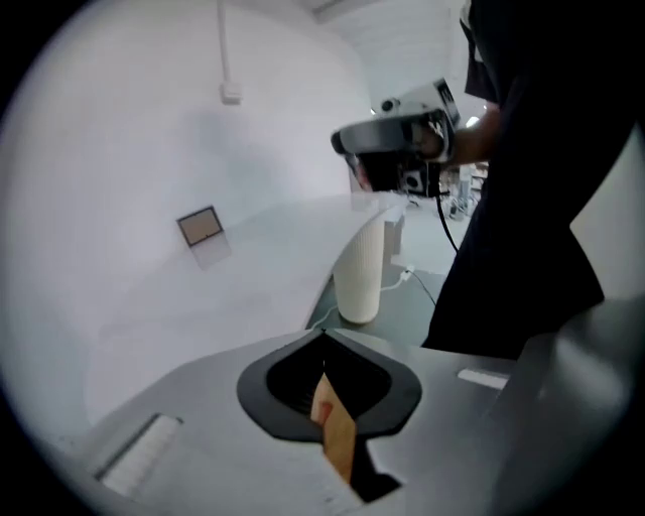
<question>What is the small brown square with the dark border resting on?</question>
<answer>It is resting on the white tabletop.</answer>
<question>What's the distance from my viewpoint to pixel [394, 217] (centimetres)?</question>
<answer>135.5 centimetres</answer>
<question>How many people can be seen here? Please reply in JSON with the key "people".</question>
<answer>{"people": 1}</answer>
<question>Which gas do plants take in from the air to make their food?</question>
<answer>Carbon dioxide</answer>
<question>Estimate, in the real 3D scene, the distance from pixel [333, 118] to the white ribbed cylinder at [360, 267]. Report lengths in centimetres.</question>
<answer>122.9 centimetres</answer>
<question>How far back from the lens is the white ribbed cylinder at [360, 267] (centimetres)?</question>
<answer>74.6 centimetres</answer>
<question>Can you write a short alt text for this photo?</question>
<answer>A fisheye view of a white table in a bright room, with a person in dark clothes holding a handheld device.</answer>
